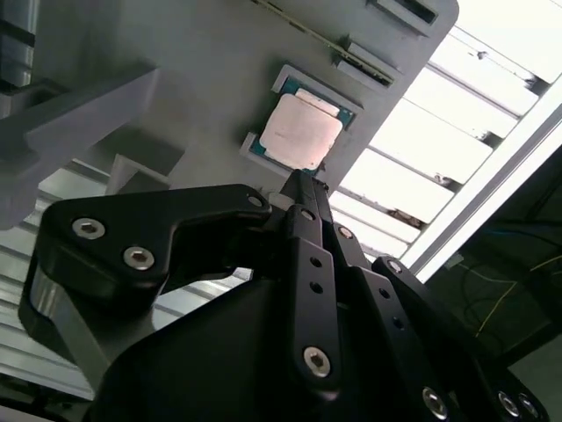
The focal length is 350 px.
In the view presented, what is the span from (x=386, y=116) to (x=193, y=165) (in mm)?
138

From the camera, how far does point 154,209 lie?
0.290 ft

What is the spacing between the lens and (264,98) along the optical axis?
0.225 m

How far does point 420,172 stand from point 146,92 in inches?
7.73

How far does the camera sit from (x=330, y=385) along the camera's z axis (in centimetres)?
6.0

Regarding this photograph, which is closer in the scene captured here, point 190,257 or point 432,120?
point 190,257

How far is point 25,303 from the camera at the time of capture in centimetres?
8.0

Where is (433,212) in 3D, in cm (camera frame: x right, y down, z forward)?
(11.9, 0.3, 26.8)

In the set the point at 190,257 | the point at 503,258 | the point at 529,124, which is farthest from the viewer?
the point at 503,258

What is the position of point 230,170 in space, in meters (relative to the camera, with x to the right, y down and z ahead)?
(-0.036, -0.028, 0.253)

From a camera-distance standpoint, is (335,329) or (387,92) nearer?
(335,329)

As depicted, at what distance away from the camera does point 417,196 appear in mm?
263

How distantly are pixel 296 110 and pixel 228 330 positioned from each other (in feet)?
0.545

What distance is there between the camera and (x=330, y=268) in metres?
0.097

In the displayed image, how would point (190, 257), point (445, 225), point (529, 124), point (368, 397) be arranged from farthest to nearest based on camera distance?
1. point (445, 225)
2. point (529, 124)
3. point (190, 257)
4. point (368, 397)

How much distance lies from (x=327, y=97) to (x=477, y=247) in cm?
124.0

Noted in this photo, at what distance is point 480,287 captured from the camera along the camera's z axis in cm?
136.4

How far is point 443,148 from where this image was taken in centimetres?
24.2

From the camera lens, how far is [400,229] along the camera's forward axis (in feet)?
0.921

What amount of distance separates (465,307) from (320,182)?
5.013 feet

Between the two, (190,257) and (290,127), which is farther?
(290,127)

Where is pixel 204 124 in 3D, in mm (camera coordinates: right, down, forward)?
(-51, -57, 236)

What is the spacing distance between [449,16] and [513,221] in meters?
1.142
